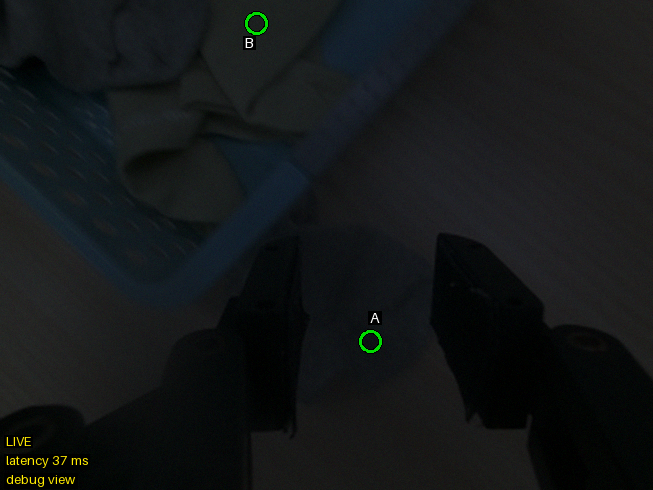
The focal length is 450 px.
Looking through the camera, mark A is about 20.8 cm away.
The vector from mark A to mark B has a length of 15.6 cm.
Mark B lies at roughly 20.2 cm from the camera.
